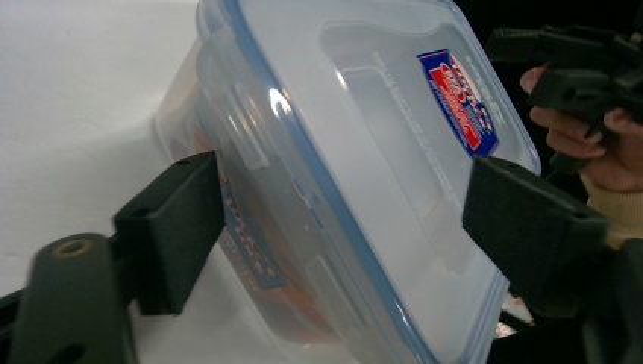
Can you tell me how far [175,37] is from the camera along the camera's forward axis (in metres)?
0.145

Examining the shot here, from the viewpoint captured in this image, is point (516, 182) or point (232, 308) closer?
point (516, 182)

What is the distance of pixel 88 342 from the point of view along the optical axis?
1.65 inches

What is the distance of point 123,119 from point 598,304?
144 mm

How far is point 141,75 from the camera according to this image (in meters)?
0.128

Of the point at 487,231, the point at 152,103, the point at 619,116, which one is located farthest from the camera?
the point at 619,116

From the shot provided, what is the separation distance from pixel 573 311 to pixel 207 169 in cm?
9.2

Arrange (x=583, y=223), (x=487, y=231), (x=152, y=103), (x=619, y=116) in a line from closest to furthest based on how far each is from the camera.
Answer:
(x=583, y=223)
(x=487, y=231)
(x=152, y=103)
(x=619, y=116)

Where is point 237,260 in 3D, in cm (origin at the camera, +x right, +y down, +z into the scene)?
(-3.0, 2.7, 11.5)

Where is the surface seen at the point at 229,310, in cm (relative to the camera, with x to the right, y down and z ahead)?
(-3.3, 4.6, 11.8)

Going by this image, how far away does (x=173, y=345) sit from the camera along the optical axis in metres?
0.102

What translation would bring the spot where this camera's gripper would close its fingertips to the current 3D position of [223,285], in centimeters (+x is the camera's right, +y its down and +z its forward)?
(-4.0, 4.2, 1.2)

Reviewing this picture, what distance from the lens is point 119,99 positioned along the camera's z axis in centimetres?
11.9

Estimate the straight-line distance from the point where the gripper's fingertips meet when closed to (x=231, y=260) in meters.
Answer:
0.051

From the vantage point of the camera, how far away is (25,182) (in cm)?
9.3

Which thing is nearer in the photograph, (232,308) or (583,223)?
(583,223)

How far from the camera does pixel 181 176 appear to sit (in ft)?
0.249

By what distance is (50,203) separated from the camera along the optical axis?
95mm

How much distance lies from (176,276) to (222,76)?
0.152 feet

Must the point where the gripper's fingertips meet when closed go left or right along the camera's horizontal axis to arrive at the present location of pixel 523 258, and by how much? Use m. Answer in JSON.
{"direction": "right", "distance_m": 0.044}

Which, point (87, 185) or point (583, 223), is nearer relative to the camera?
point (583, 223)

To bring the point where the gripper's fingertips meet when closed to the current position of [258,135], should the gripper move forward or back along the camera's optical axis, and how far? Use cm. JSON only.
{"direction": "back", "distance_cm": 3.2}

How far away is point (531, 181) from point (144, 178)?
11.8cm

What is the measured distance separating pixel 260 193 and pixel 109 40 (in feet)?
0.314

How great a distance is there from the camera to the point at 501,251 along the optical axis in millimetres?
86

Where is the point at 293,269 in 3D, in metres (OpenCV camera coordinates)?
(-0.008, 0.024, 0.092)

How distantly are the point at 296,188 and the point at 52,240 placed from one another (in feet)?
0.242
